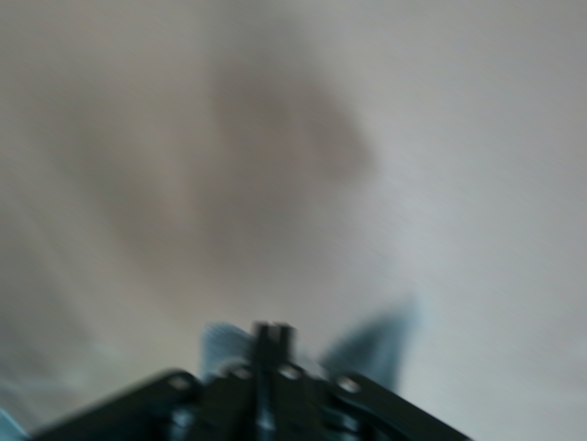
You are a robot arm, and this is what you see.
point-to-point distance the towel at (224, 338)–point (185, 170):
11.5 inches
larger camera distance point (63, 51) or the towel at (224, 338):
point (63, 51)
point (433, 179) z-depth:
14.8 inches
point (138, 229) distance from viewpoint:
17.9 inches
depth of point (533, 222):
15.2 inches
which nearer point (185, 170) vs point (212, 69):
point (212, 69)
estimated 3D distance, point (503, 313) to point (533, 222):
5.1 inches
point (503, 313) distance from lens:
17.5 inches
